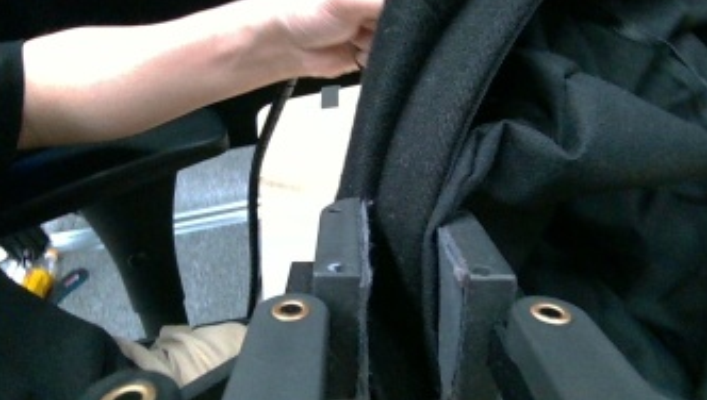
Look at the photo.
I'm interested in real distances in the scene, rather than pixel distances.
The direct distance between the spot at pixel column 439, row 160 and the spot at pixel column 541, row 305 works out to 3.4cm.
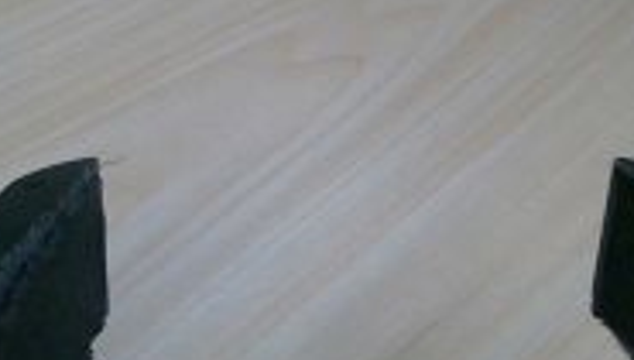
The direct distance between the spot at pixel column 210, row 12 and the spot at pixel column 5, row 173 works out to 8.6cm.
